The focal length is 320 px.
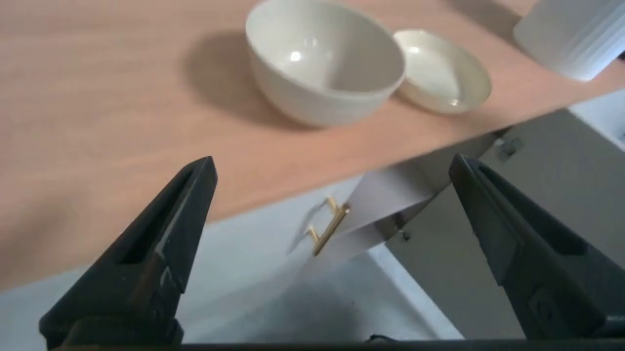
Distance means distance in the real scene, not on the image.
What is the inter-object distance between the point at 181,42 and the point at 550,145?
1.958 ft

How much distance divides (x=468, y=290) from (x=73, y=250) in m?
0.86

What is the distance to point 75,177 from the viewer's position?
0.20 m

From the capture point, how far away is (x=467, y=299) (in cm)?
82.1

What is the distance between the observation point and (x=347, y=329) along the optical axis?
95.4 cm

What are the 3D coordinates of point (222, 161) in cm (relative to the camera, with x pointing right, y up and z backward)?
(-6.8, 1.3, -24.2)

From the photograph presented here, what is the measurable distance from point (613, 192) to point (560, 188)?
0.231 ft

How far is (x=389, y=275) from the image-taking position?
42.48 inches

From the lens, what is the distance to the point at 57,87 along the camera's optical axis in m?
0.24

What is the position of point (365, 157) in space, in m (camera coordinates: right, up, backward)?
(0.049, 0.019, -0.286)

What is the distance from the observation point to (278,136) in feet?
0.90

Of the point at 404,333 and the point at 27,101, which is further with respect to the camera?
the point at 404,333

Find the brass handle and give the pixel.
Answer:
[333, 228]

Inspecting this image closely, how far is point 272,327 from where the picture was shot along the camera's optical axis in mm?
889

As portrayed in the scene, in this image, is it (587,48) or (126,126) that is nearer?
(126,126)

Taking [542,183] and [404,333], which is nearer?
[542,183]

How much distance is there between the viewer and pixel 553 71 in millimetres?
524

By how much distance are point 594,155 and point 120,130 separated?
65.3cm
